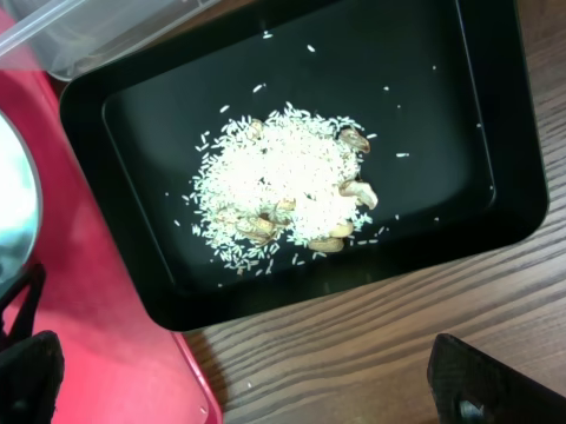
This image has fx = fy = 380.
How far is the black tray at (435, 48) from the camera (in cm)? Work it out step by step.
Real span ≈ 27.2 cm
Edge pixels: (97, 199), (527, 87)
Span in the image = √((527 - 97)² + (199 - 87)²) = 444 px
Distance = focal length · real span / span in the image = 380 · 27.2 / 444 = 23.3 cm
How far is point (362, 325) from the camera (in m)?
0.304
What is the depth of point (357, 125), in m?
0.261
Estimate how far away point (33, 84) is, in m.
0.277
